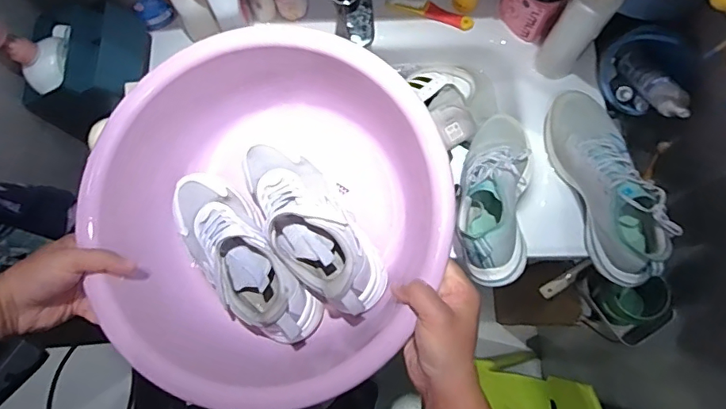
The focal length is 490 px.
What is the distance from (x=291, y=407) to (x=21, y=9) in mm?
735

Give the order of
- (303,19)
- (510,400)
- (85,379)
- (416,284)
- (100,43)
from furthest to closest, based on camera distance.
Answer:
(510,400)
(303,19)
(100,43)
(85,379)
(416,284)

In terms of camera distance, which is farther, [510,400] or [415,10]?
[510,400]

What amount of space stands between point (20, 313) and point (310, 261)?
0.946 ft

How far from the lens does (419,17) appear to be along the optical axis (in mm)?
840

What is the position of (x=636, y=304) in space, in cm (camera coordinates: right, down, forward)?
(48.3, 17.6, 88.1)

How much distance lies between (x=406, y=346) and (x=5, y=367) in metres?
0.374

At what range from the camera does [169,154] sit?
590 millimetres

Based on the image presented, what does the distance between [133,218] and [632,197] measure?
63.0 cm

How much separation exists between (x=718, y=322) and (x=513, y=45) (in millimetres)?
531

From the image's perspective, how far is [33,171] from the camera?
812mm

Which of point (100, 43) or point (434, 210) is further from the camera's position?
point (100, 43)

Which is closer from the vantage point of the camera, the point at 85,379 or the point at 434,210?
the point at 434,210

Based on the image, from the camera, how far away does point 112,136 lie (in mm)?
540

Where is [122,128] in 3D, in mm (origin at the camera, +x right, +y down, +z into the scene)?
(-268, -86, 542)

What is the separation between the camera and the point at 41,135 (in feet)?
2.641

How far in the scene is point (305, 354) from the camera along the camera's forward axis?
56.7cm

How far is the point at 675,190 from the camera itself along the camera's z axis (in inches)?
32.44

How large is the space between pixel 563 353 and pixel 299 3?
50.38 inches

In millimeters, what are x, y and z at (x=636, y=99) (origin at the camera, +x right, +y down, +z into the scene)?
(443, -171, 793)

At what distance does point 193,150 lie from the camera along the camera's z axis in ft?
2.086

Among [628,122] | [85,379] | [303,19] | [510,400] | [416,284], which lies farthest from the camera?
[510,400]

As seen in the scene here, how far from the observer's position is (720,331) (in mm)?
740
